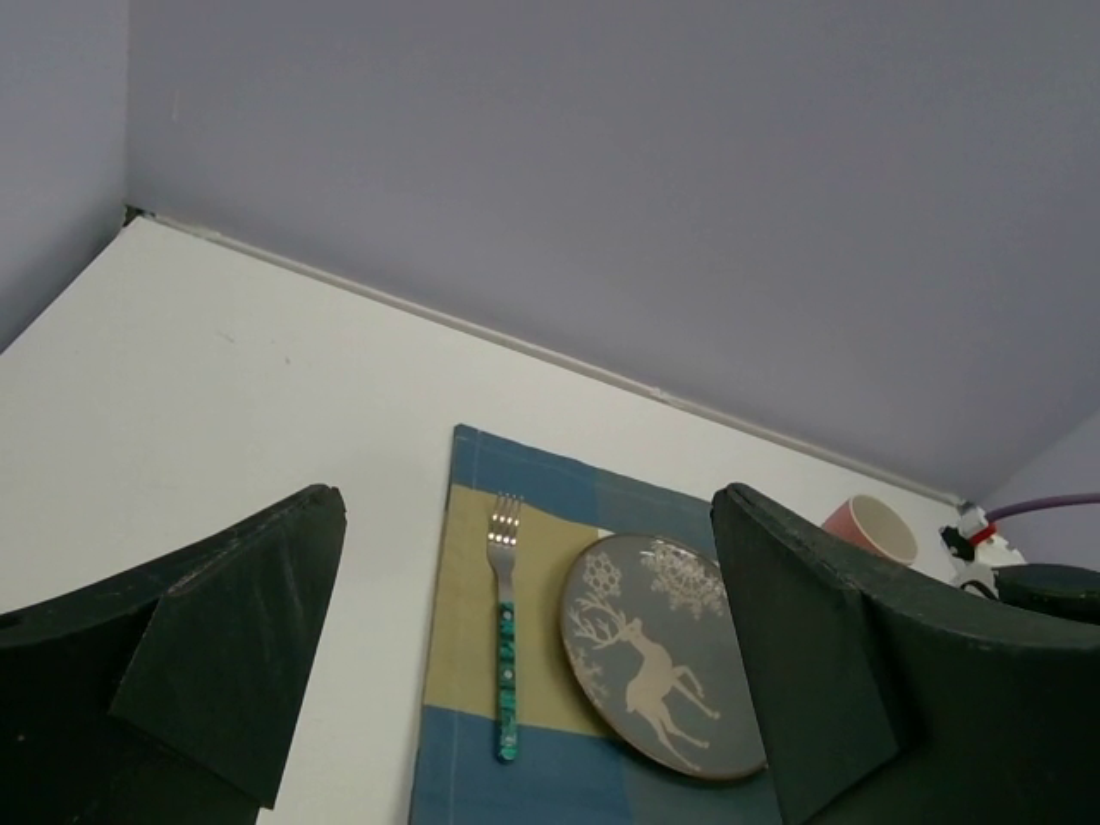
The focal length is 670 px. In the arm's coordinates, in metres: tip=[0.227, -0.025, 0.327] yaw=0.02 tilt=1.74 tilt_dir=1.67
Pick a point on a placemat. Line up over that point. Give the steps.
Placemat: pixel (574, 774)
Going straight down, the gripper lands: below the image
Offset right in the image ≈ 0.162 m
Offset up in the image ≈ 0.084 m
Image right, in the arm's axes = (cos(yaw), sin(yaw)) = (cos(0.02), sin(0.02)) = (1.000, 0.020)
Image up, in the arm's axes = (-sin(yaw), cos(yaw)) = (-0.020, 1.000)
Move = offset right × image right + offset up × image up = 0.162 × (1.000, 0.020) + 0.084 × (-0.020, 1.000) = (0.160, 0.087) m
New position = tip + move = (0.227, -0.025) + (0.160, 0.087) = (0.387, 0.062) m
Length of the move = √(0.160² + 0.087²) = 0.182 m
Lined up to begin with (within 0.02 m)? 0.182 ≥ 0.02, so no
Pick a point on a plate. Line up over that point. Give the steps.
Plate: pixel (647, 626)
Going straight down, the gripper lands: below the image
Offset right in the image ≈ 0.228 m
Offset up in the image ≈ 0.211 m
Image right, in the arm's axes = (cos(yaw), sin(yaw)) = (cos(0.02), sin(0.02)) = (1.000, 0.020)
Image up, in the arm's axes = (-sin(yaw), cos(yaw)) = (-0.020, 1.000)
Move = offset right × image right + offset up × image up = 0.228 × (1.000, 0.020) + 0.211 × (-0.020, 1.000) = (0.224, 0.216) m
New position = tip + move = (0.227, -0.025) + (0.224, 0.216) = (0.451, 0.191) m
Length of the move = √(0.224² + 0.216²) = 0.311 m
Lined up to begin with (within 0.02 m)? 0.311 ≥ 0.02, so no
